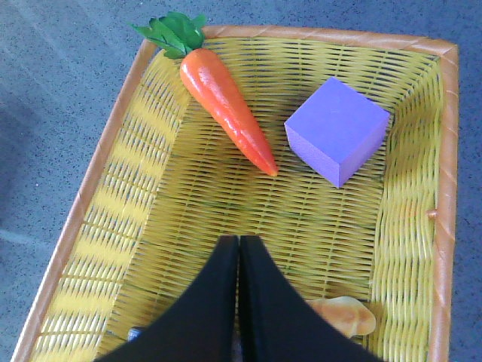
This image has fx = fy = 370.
Prompt: Across the image, toward the toy carrot, which way does the purple cube seen at column 337, row 128 need to go? Left or right?
Response: left

Prompt: Answer up or down. In the frame, which way is the purple cube seen at column 337, row 128 from the toy carrot?
Response: down

Prompt: Is the purple cube seen at column 337, row 128 too wide for the jaws at an opening of 3 cm?
Response: yes

